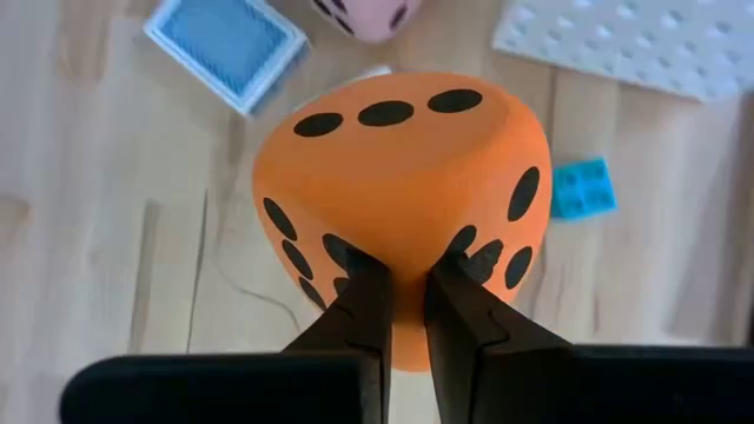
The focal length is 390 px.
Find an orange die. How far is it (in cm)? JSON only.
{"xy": [404, 172], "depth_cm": 9.4}
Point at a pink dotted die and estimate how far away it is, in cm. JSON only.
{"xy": [370, 18], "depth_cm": 21.0}
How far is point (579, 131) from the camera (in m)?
0.25
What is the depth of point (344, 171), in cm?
10.0
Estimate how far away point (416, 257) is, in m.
0.09
